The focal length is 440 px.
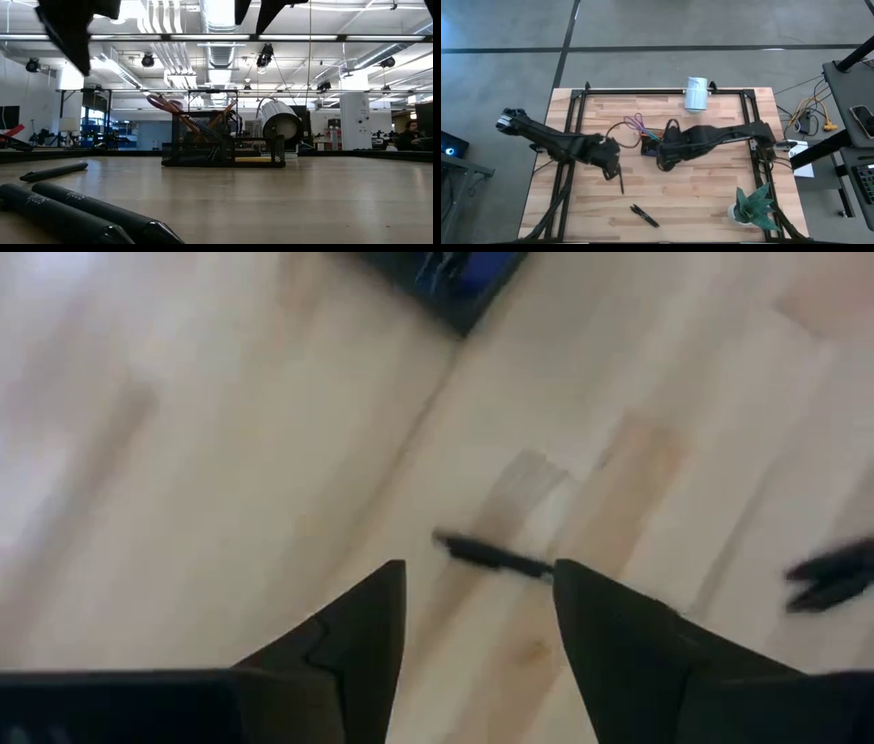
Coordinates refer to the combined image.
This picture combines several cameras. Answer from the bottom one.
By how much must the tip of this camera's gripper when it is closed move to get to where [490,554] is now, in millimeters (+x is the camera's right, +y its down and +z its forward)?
(20, 13, 156)

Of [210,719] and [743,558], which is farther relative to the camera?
[743,558]

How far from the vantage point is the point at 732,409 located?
257 millimetres

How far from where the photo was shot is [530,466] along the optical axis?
0.878 feet

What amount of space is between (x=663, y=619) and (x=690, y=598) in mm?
225

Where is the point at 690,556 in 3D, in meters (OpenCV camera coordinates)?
(0.149, 0.033, 0.263)

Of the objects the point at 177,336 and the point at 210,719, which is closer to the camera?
the point at 210,719

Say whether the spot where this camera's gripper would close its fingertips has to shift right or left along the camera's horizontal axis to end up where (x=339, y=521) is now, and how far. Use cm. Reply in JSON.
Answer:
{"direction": "left", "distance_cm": 7.2}

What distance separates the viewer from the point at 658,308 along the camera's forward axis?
10.17 inches

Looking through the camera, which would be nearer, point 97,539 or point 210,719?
point 210,719

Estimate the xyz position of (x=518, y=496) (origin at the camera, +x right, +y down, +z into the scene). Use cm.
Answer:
(4.7, -0.3, 26.8)

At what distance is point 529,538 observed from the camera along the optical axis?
0.876 ft

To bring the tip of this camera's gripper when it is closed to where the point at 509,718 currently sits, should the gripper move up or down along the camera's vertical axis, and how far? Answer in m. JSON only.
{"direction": "down", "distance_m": 0.112}

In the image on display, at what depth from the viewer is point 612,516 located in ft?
0.872

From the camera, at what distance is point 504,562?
26.6 cm

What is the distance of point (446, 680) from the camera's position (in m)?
0.267

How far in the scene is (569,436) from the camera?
26.6 centimetres

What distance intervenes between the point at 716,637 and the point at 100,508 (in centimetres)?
32.7

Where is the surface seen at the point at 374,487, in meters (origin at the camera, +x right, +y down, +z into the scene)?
(-0.040, -0.008, 0.269)

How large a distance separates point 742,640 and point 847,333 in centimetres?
18.9

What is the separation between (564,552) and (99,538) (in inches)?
11.32

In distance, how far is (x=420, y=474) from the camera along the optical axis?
0.268 metres

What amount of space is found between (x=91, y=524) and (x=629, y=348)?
1.133 ft

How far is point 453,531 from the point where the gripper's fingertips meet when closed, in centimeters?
15.8

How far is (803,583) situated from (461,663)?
21.0 cm
